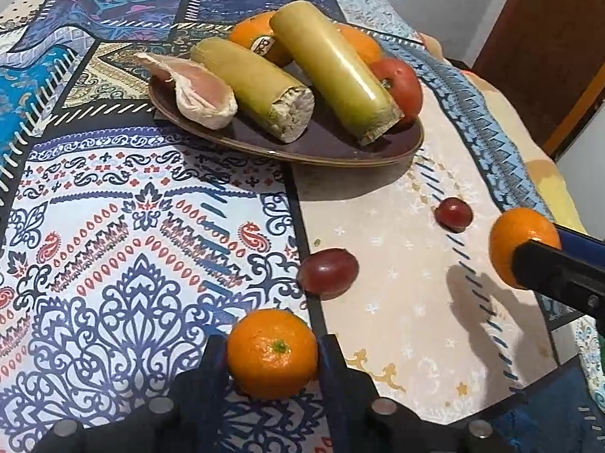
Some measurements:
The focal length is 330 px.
Can you tell whether the small mandarin is broader than 1.9 centimetres?
yep

ok so the patterned tablecloth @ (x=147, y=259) and the small mandarin, which one is further away from the camera in this shot
the patterned tablecloth

Please estimate how far the small mandarin @ (x=273, y=353) lies from the patterned tablecloth.
about 7.7 centimetres

